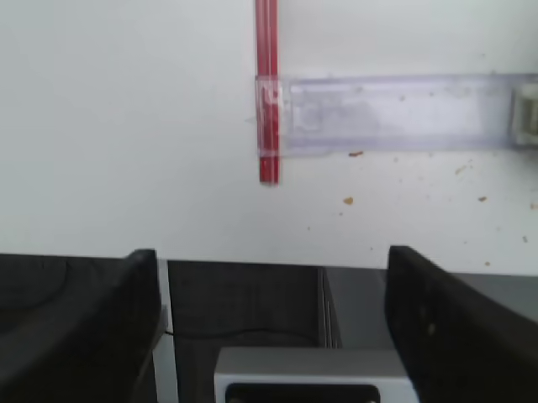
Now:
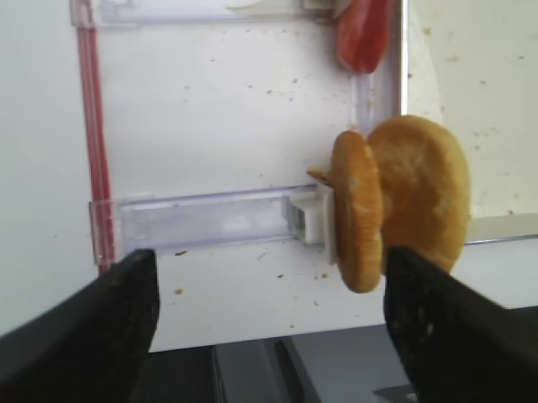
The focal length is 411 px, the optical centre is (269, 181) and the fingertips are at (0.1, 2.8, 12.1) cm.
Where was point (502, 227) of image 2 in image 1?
out of view
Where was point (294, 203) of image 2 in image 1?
[531, 98]
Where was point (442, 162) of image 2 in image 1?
out of view
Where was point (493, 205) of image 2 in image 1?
out of view
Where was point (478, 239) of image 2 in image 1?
out of view
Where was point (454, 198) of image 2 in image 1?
out of view
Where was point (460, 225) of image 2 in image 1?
out of view
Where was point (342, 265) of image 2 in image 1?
out of view
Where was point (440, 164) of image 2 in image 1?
out of view
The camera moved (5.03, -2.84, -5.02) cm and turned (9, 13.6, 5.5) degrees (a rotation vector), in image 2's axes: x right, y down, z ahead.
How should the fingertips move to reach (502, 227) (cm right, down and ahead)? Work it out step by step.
In image 1: out of view, so can't triangulate
Depth by eye ≈ 27.7 cm
Right of the camera ≈ 15.5 cm
Down from the camera ≈ 3.1 cm
Offset = (right, down, depth) - fingertips = (15.5, 3.1, 27.7) - (0.1, 2.8, 12.1) = (15.4, 0.3, 15.6) cm
Between the fingers? no
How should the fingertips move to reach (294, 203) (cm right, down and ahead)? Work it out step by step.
In image 1: (531, 98)
Lens distortion: small
Corrected for the turn = (531, 98) rotated by (-9, -13.6, -5.5) degrees = (401, 152)
Parallax in x = 401 - 294 = 107 px
Pixels from centre = 401 - 269 = 132 px
Depth = (focal length * move right - pixels from centre * move ahead) / parallax = (411 * 5.03 - 132 * (-5.02)) / 107 = (2067.33 - (-662.64)) / 107 = 2729.97 / 107 = 25.5 cm
Right of the camera = (x - centre x) * depth / focal length = (294 - 269) * 25.5 / 411 = 1.6 cm
Down from the camera = (y - centre y) * depth / focal length = (203 - 181) * 25.5 / 411 = 1.4 cm
Offset = (right, down, depth) - fingertips = (1.6, 1.4, 25.5) - (0.1, 2.8, 12.1) = (1.5, -1.4, 13.4) cm
Between the fingers? no
